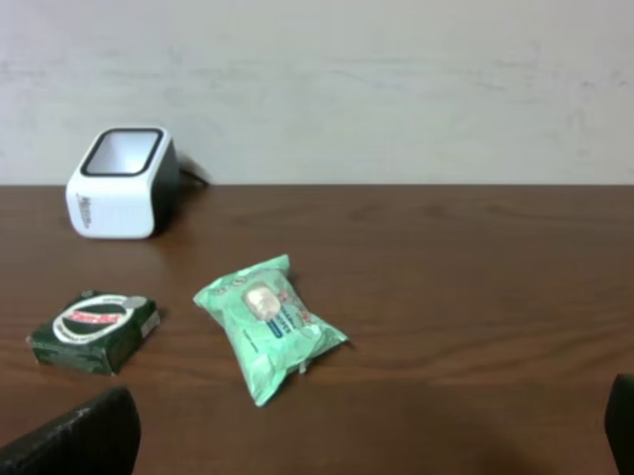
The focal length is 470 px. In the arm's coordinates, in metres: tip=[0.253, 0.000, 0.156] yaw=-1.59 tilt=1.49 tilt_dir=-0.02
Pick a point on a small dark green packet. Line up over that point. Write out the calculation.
Small dark green packet: pixel (94, 334)
Where the gripper would land: below the image
Gap right in the image: about -0.189 m
Gap up in the image: about 0.186 m
Image right, in the arm's axes = (cos(yaw), sin(yaw)) = (cos(-1.59), sin(-1.59)) = (-0.019, -1.000)
Image up, in the arm's axes = (-sin(yaw), cos(yaw)) = (1.000, -0.019)
Move = gap right * image right + gap up * image up = -0.189 * (-0.019, -1.000) + 0.186 * (1.000, -0.019) = (0.190, 0.185) m
Target = tip + move = (0.253, 0.000) + (0.190, 0.185) = (0.443, 0.185) m
Length of the move = sqrt(0.190^2 + 0.185^2) = 0.265 m
Lined up before moving (within 0.02 m)? 0.265 >= 0.02, so no
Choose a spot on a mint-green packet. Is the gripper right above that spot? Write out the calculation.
Mint-green packet: pixel (277, 334)
Where the gripper would land: below the image
Gap right in the image: about -0.059 m
Gap up in the image: about 0.182 m
Image right, in the arm's axes = (cos(yaw), sin(yaw)) = (cos(-1.59), sin(-1.59)) = (-0.019, -1.000)
Image up, in the arm's axes = (-sin(yaw), cos(yaw)) = (1.000, -0.019)
Move = gap right * image right + gap up * image up = -0.059 * (-0.019, -1.000) + 0.182 * (1.000, -0.019) = (0.183, 0.056) m
Target = tip + move = (0.253, 0.000) + (0.183, 0.056) = (0.436, 0.056) m
Length of the move = sqrt(0.183^2 + 0.056^2) = 0.191 m
Lined up (within 0.02 m)? 0.191 >= 0.02, so no
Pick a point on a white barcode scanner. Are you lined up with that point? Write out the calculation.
White barcode scanner: pixel (123, 186)
Where the gripper would land: below the image
Gap right in the image: about -0.241 m
Gap up in the image: about 0.367 m
Image right, in the arm's axes = (cos(yaw), sin(yaw)) = (cos(-1.59), sin(-1.59)) = (-0.019, -1.000)
Image up, in the arm's axes = (-sin(yaw), cos(yaw)) = (1.000, -0.019)
Move = gap right * image right + gap up * image up = -0.241 * (-0.019, -1.000) + 0.367 * (1.000, -0.019) = (0.372, 0.234) m
Target = tip + move = (0.253, 0.000) + (0.372, 0.234) = (0.625, 0.234) m
Length of the move = sqrt(0.372^2 + 0.234^2) = 0.439 m
Lined up (within 0.02 m)? 0.439 >= 0.02, so no
